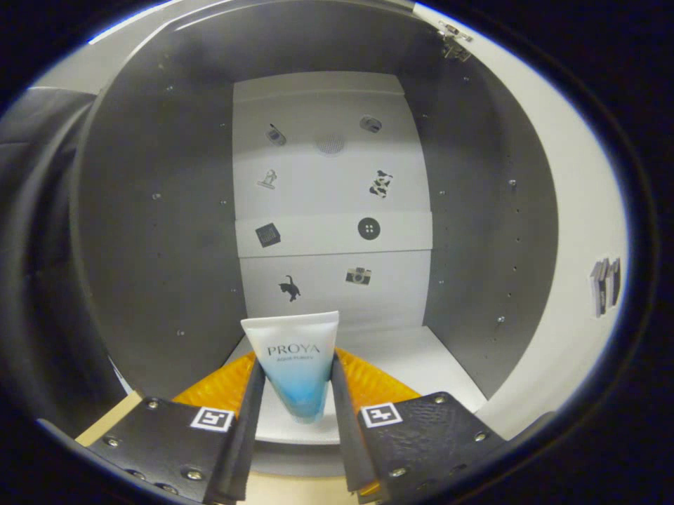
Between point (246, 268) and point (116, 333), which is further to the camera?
point (246, 268)

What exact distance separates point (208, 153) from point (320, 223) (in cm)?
23.4

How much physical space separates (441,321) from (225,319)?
370 mm

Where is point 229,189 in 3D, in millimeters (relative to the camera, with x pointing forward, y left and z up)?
(368, 188, 135)

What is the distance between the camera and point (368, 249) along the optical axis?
41.8 centimetres

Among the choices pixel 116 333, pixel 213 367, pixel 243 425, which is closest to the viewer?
pixel 243 425

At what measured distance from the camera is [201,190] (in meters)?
0.27

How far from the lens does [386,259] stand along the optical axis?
424mm

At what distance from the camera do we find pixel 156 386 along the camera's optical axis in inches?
5.02

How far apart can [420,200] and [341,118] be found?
0.796ft

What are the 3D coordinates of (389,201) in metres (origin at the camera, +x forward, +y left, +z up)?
(0.413, -0.099, 0.108)

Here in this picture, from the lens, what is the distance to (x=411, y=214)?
1.365 ft

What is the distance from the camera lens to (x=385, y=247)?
16.54 inches

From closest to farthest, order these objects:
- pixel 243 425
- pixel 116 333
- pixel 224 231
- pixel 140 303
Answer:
pixel 243 425 → pixel 116 333 → pixel 140 303 → pixel 224 231

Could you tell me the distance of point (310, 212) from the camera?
403 millimetres

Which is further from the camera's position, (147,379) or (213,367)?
(213,367)

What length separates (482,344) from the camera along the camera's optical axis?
239 mm

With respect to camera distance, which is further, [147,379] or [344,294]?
[344,294]

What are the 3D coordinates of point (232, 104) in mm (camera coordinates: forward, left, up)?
(348, 199, 366)

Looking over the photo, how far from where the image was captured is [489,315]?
23.8 cm

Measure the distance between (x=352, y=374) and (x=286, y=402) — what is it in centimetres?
6.5

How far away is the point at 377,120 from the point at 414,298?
0.42m

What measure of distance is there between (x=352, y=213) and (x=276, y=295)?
0.732 ft
